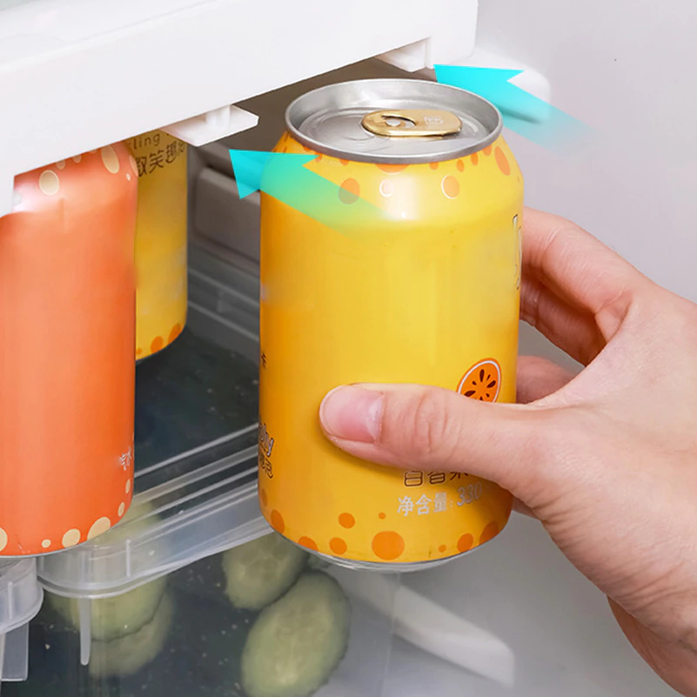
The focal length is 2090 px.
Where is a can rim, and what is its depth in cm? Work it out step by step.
Position in the image: (407, 83)
Edges: (285, 117), (503, 120)
Size in the image = √((503 - 285)² + (120 - 117)²) = 218 px
Real size ≈ 5.6 cm
Distance from the camera = focal length × real size / size in the image = 2090 × 5.6 / 218 = 53.7 cm
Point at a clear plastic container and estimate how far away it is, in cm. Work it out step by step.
Position in the image: (182, 452)
Edges: (124, 591), (252, 280)
Size in the image = √((252 - 124)² + (591 - 280)²) = 336 px
Real size ≈ 10.2 cm
Distance from the camera = focal length × real size / size in the image = 2090 × 10.2 / 336 = 63.4 cm
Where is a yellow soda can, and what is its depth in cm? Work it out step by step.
Position in the image: (388, 312)
Edges: (360, 566), (412, 82)
Size in the image = √((412 - 360)² + (566 - 82)²) = 487 px
Real size ≈ 12.3 cm
Distance from the camera = focal length × real size / size in the image = 2090 × 12.3 / 487 = 52.8 cm
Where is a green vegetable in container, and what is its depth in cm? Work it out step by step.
Position in the image: (132, 646)
Edges: (92, 677), (172, 615)
Size in the image = √((172 - 92)² + (677 - 615)²) = 101 px
Real size ≈ 3.1 cm
Distance from the camera = focal length × real size / size in the image = 2090 × 3.1 / 101 = 64.1 cm
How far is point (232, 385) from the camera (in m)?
0.68
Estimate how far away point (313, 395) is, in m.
0.53
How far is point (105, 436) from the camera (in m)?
0.55
